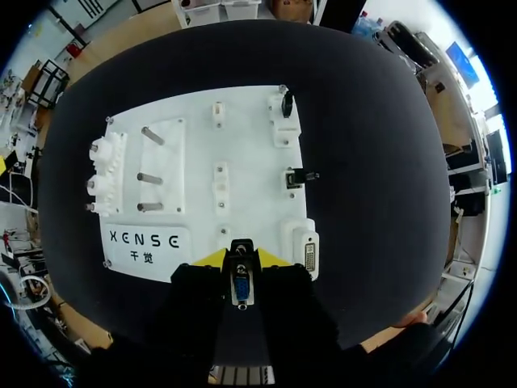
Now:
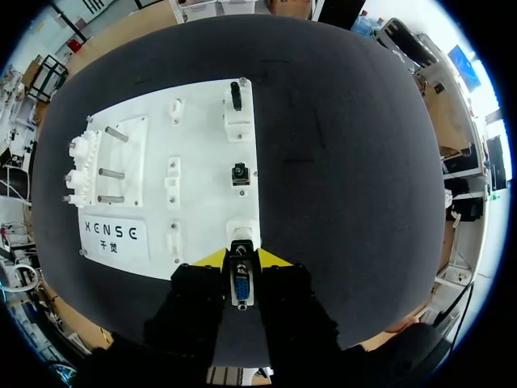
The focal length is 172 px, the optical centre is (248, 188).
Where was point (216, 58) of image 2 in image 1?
[248, 63]
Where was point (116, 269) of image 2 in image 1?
[152, 280]
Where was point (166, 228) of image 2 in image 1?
[214, 234]
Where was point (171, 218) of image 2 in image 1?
[219, 224]
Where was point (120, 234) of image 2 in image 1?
[157, 243]
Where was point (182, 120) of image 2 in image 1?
[225, 124]
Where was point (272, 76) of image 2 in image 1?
[305, 84]
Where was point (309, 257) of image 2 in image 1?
[346, 252]
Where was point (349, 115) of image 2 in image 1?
[373, 123]
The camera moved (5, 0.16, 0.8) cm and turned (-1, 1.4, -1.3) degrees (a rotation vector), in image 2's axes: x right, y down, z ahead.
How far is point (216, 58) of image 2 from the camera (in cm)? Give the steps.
Match in image 1: (248, 63)
Lens distortion: too large to triangulate
Depth by eye ≈ 20.5 cm
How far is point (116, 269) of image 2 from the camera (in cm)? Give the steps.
Match in image 1: (152, 280)
Lens distortion: too large to triangulate
Depth by eye ≈ 17.6 cm
